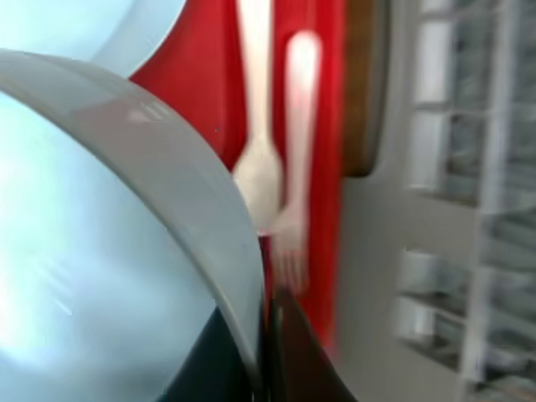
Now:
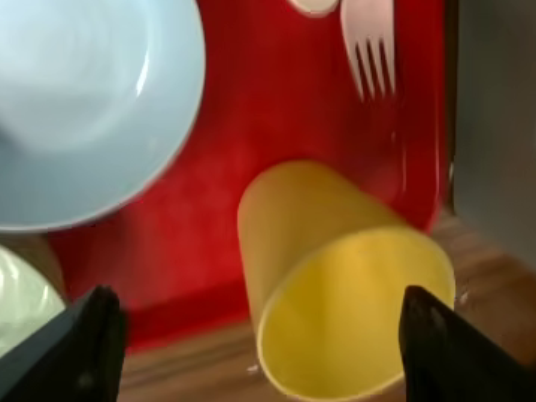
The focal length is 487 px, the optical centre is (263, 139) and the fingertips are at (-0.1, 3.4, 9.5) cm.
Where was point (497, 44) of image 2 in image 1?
[369, 260]
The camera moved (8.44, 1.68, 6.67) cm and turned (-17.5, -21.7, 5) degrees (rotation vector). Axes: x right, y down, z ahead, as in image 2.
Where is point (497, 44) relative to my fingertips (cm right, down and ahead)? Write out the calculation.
Same point in image 1: (369, 260)
Lens distortion: small
With the camera's turn undone = (369, 260) rotated by (17.5, 21.7, -5) degrees = (591, 95)
Parallax in x = 591 - 497 = 94 px
Pixels from centre = 591 - 263 = 328 px
Depth = (focal length * move right - pixels from centre * move ahead) / parallax = (487 * 8.44 - 328 * 6.67) / 94 = (4110.28 - 2187.76) / 94 = 1922.52 / 94 = 20.5 cm
Right of the camera = (x - centre x) * depth / focal length = (497 - 263) * 20.5 / 487 = 9.9 cm
Down from the camera = (y - centre y) * depth / focal length = (44 - 139) * 20.5 / 487 = -4.0 cm
Offset = (right, down, depth) - fingertips = (9.9, -4.0, 20.5) - (-0.1, 3.4, 9.5) = (10.0, -7.4, 11.0) cm
Between the fingers? no
